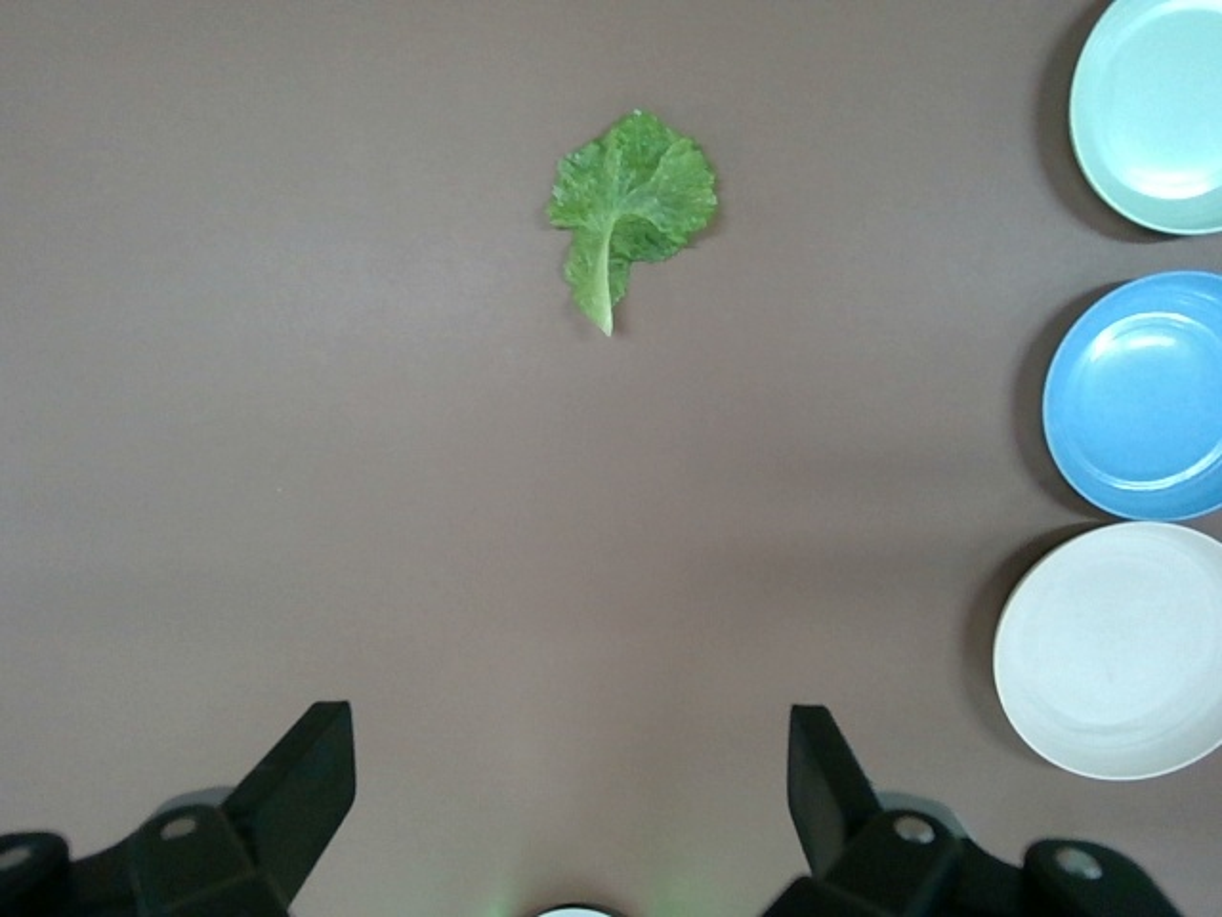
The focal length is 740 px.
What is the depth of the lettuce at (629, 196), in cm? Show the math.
Physical size ≈ 13.9 cm
Edge pixels: (564, 271), (684, 135)
Size in the image = sqrt((684 - 564)^2 + (271 - 135)^2) = 181 px
Depth = focal length * physical size / size in the image = 740 * 13.9 / 181 = 56.8 cm
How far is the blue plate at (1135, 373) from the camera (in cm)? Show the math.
Physical size ≈ 19.0 cm
Edge pixels: (1132, 283), (1132, 518)
Size in the image = 518 - 283 = 235 px
Depth = focal length * physical size / size in the image = 740 * 19.0 / 235 = 59.8 cm
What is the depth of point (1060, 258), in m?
0.59
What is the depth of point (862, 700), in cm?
64.9
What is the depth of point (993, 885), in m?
0.10
